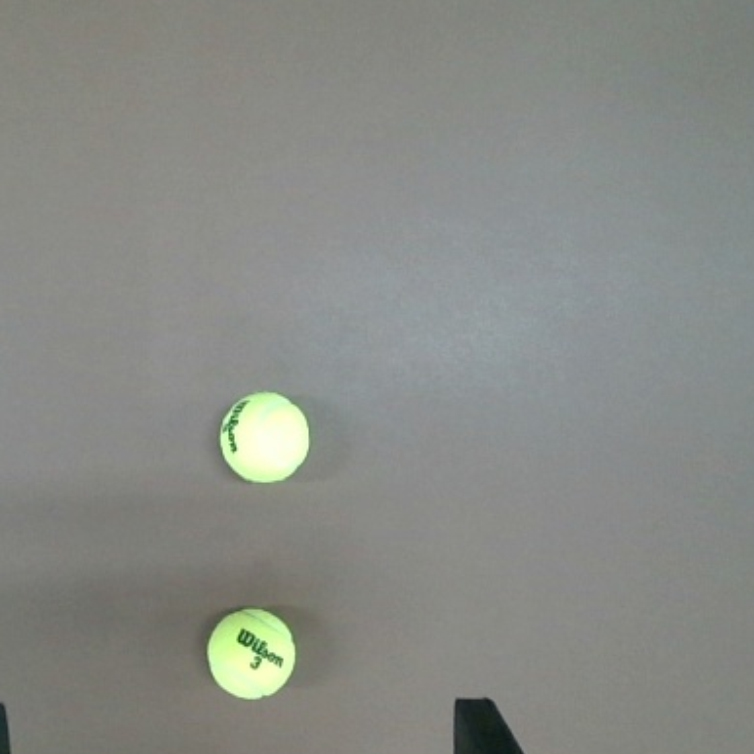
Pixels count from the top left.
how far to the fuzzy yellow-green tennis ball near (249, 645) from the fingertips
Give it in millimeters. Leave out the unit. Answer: 421
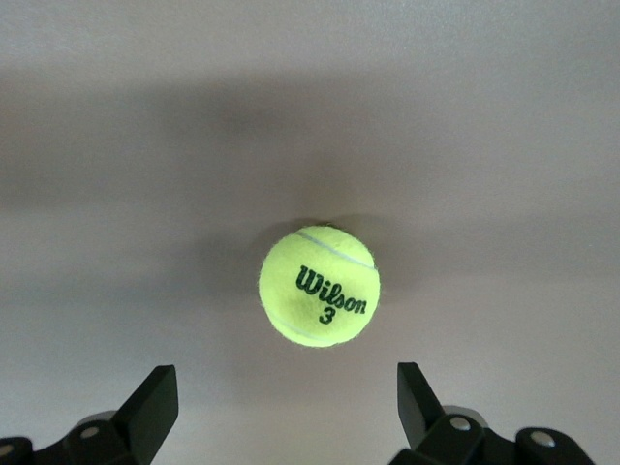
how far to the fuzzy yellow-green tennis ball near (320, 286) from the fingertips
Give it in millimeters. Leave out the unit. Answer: 45
